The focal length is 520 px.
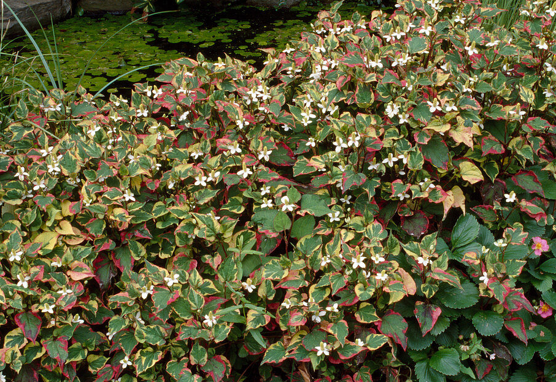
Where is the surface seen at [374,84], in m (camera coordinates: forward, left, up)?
(2.04, -0.38, 0.42)

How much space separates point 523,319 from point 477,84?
2.83ft

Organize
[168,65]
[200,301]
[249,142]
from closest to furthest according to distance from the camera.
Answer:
1. [200,301]
2. [249,142]
3. [168,65]

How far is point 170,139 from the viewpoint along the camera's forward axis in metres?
2.08

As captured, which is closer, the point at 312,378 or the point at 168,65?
the point at 312,378

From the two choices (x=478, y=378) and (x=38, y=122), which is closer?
(x=478, y=378)

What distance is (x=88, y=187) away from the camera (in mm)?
1841

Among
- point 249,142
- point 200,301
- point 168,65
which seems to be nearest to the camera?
point 200,301

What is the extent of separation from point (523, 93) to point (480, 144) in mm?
232

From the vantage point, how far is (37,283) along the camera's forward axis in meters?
1.76

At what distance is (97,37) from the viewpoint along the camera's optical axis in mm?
4972

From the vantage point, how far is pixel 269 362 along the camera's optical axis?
5.76 ft

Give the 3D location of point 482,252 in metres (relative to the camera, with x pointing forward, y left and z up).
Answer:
(1.79, -0.71, -0.21)

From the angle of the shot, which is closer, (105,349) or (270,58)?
(105,349)

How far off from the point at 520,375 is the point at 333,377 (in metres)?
0.69

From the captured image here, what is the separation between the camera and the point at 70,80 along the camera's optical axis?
3.91 metres

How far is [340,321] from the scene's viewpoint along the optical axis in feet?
5.44

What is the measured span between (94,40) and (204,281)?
152 inches

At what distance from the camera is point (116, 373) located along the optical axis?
177 centimetres

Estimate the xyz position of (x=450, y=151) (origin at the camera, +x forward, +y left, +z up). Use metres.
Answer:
(1.92, -0.65, 0.15)

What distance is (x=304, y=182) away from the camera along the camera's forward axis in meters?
2.07

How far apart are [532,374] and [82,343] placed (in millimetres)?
1604

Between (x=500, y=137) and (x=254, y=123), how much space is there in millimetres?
932
